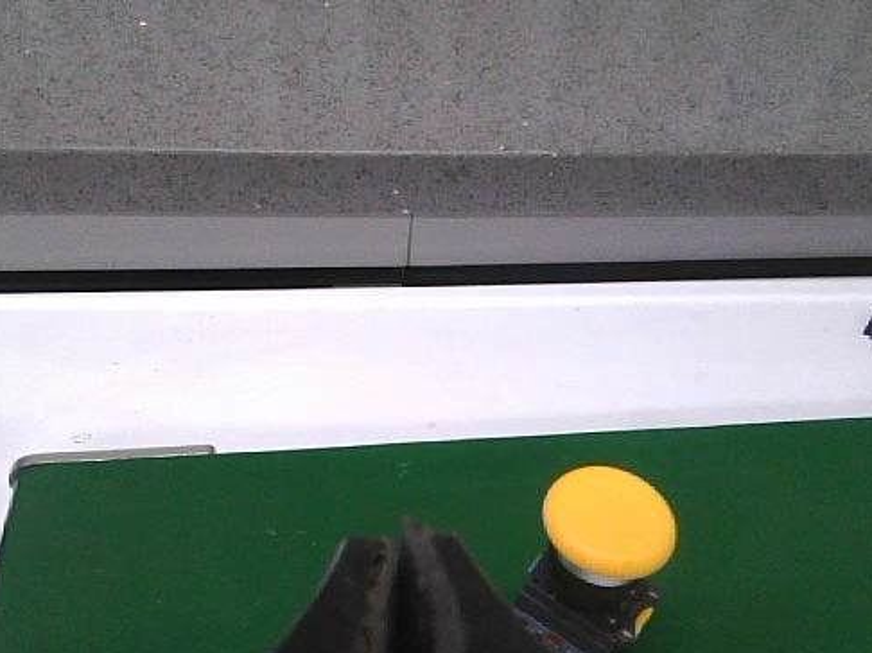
What's the actual width across the yellow button at (610, 524)?
A. 37 mm B. 58 mm C. 24 mm D. 90 mm
Answer:
A
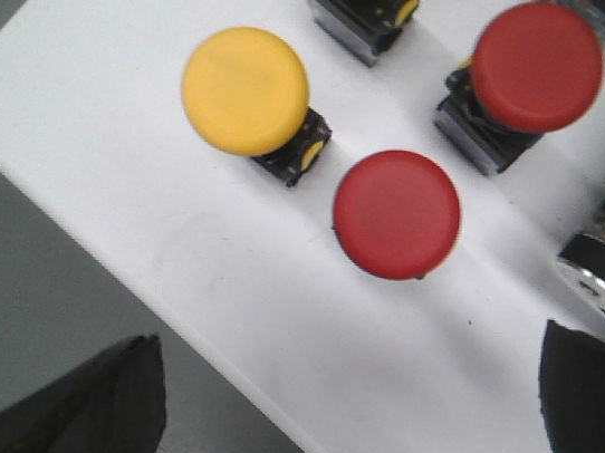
What's the actual width across the red button at (396, 206)?
A. 37 mm B. 57 mm
Answer:
A
